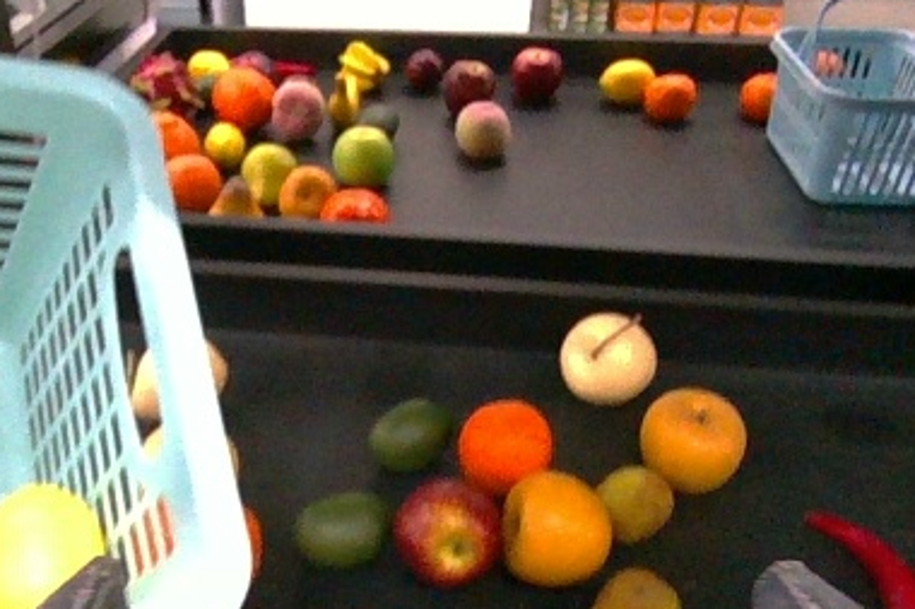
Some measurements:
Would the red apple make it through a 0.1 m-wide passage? yes
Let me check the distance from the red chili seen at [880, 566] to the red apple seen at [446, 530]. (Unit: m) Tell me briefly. Just about 0.342 m.
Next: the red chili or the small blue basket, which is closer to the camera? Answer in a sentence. The red chili is the nearer one.
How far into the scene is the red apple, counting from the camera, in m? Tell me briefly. Approximately 0.707 m.
